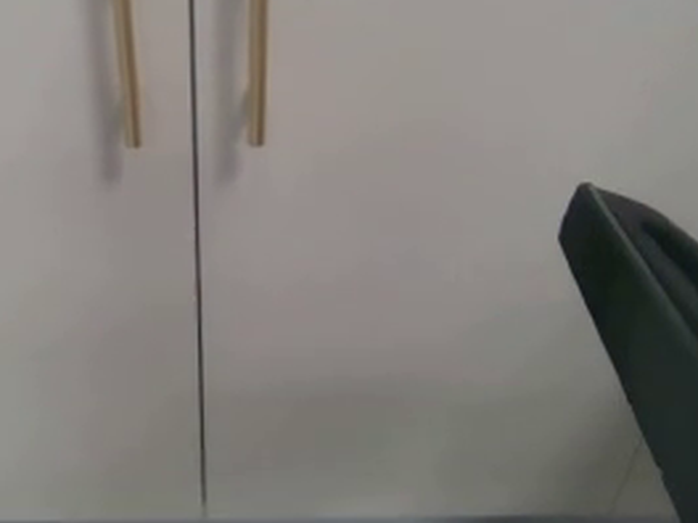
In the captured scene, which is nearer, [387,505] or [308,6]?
[308,6]

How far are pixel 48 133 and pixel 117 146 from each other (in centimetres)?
4.7

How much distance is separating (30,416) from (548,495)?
1.658 ft

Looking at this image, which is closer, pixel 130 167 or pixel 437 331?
pixel 130 167

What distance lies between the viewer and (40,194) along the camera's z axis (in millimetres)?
583

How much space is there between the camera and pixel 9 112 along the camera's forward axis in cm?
54.0

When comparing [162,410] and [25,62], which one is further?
[162,410]

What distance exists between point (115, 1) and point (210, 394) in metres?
0.37

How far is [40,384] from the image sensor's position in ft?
2.28

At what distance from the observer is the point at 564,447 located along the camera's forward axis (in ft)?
2.75

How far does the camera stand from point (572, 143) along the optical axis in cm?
62.6

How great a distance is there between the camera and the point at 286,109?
574mm

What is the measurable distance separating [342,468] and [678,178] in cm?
38.3

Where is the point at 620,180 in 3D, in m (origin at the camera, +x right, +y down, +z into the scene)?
(0.186, -0.057, 0.649)

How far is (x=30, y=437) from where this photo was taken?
73.4cm

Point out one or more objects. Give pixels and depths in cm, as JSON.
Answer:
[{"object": "doors", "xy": [453, 170], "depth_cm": 62.5}]

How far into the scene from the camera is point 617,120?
2.031 ft

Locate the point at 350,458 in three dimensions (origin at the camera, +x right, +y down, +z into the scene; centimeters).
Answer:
(-0.2, 18.3, 81.1)
